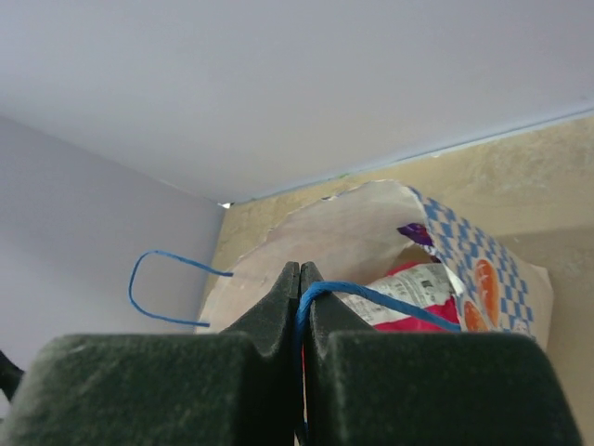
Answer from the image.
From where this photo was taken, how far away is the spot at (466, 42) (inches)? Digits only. 14.9
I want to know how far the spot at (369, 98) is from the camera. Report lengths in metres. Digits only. 0.502
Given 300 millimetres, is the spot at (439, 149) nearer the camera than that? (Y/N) N
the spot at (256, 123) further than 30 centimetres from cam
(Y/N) Y
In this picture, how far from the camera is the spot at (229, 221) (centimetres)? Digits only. 104.9
